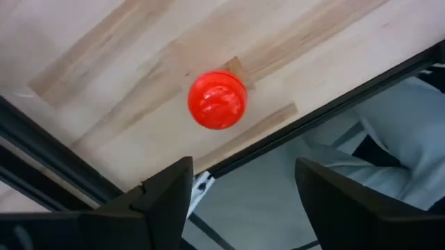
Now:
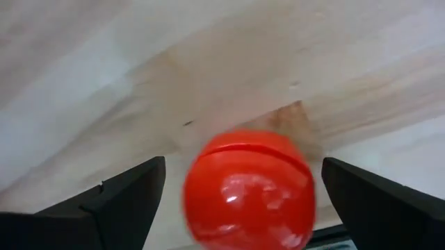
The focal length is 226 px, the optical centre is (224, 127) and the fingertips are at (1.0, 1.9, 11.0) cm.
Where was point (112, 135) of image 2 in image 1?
[148, 86]
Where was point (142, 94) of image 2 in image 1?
[164, 61]
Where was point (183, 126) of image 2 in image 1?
[184, 76]
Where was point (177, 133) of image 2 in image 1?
[181, 80]
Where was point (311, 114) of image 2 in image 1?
[243, 62]
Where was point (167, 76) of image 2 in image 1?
[175, 50]
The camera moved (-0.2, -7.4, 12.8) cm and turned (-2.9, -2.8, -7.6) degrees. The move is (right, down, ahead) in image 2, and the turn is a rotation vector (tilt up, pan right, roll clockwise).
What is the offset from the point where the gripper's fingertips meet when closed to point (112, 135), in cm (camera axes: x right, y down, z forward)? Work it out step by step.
In image 1: (148, 86)
Lens distortion: small
Corrected for the turn = (148, 86) rotated by (2.9, 2.8, 7.6) degrees = (166, 66)
Parallax in y = 66 - 135 = -69 px
Pixels from centre = 66 - 127 = -61 px
Depth = (focal length * move down - pixels from centre * move ahead) / parallax = (226 * (-7.4) - (-61) * 12.8) / (-69) = (-1672.4 - (-780.8)) / (-69) = -891.6 / (-69) = 12.9 cm
Right of the camera = (x - centre x) * depth / focal length = (112 - 224) * 12.9 / 226 = -6.4 cm
Down from the camera = (y - centre y) * depth / focal length = (135 - 127) * 12.9 / 226 = 0.5 cm
From the fingertips = (right, down, depth) - fingertips = (-6.4, 0.5, 12.9) - (1.0, 1.9, 11.0) = (-7.4, -1.4, 1.9) cm
Would closing now pinch that exact spot? no
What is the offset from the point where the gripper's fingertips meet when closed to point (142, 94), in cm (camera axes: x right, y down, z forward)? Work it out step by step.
In image 1: (164, 61)
Lens distortion: small
Corrected for the turn = (164, 61) rotated by (2.9, 2.8, 7.6) degrees = (185, 42)
Parallax in y = 42 - 94 = -52 px
Pixels from centre = 42 - 127 = -85 px
Depth = (focal length * move down - pixels from centre * move ahead) / parallax = (226 * (-7.4) - (-85) * 12.8) / (-52) = (-1672.4 - (-1088)) / (-52) = -584.4 / (-52) = 11.2 cm
Right of the camera = (x - centre x) * depth / focal length = (142 - 224) * 11.2 / 226 = -4.1 cm
Down from the camera = (y - centre y) * depth / focal length = (94 - 127) * 11.2 / 226 = -1.6 cm
From the fingertips = (right, down, depth) - fingertips = (-4.1, -1.6, 11.2) - (1.0, 1.9, 11.0) = (-5.1, -3.5, 0.2) cm
Would closing now pinch that exact spot? no
